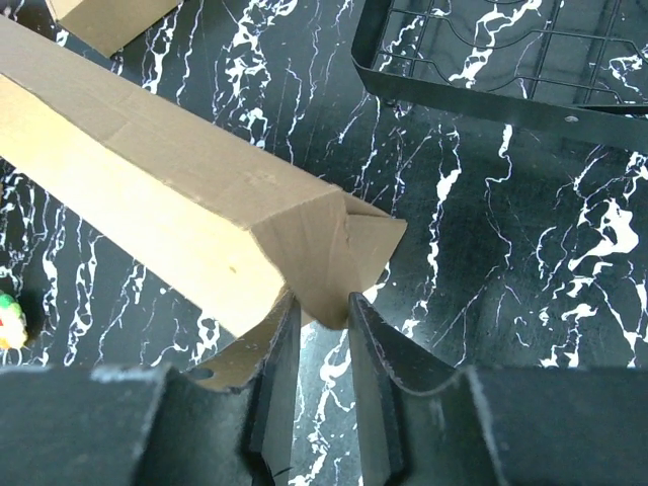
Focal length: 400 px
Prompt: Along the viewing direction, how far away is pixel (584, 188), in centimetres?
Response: It's about 29.2 centimetres away.

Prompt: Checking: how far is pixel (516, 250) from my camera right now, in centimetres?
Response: I'd estimate 30.3 centimetres.

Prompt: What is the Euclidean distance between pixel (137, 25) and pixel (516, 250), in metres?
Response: Approximately 0.436 metres.

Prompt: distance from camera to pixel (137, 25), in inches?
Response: It's about 16.4 inches away.

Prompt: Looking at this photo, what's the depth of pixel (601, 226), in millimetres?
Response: Looks like 287 millimetres.

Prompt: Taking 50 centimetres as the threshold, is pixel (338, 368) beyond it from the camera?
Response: No.

